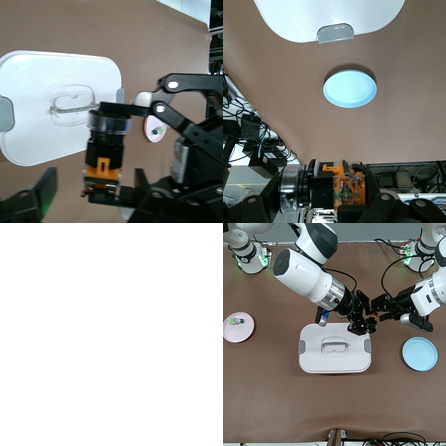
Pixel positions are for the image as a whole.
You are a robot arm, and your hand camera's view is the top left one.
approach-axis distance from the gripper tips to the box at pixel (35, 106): 21.2 centimeters
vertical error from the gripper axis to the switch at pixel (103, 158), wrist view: up by 2.6 centimeters
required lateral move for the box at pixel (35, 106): left
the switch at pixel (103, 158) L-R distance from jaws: right by 0.9 centimeters
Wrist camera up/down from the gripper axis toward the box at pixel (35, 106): up
